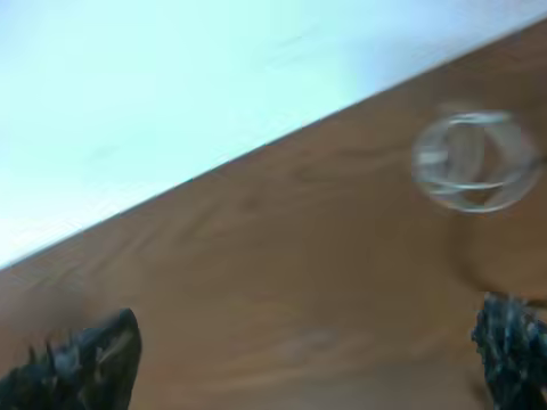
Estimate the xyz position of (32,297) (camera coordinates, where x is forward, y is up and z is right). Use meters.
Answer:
(0.722, -0.175, -0.451)

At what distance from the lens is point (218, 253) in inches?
22.34

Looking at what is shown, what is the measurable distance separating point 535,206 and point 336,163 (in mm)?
252

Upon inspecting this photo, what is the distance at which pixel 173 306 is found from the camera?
1.867 ft

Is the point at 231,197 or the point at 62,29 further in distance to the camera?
the point at 231,197

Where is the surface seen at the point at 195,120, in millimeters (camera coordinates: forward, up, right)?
(518, 117, -107)

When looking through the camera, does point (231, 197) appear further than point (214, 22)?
Yes

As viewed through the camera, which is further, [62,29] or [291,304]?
[291,304]

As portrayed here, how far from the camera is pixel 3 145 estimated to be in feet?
1.600

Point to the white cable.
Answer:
(473, 160)

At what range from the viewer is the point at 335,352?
439 mm

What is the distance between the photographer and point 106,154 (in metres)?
0.538

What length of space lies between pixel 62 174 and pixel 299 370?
0.430 m

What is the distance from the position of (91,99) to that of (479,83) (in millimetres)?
496

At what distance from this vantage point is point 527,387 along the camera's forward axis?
0.076 m

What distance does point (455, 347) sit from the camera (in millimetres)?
384

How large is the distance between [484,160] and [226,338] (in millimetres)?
410

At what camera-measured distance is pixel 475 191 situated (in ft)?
1.411
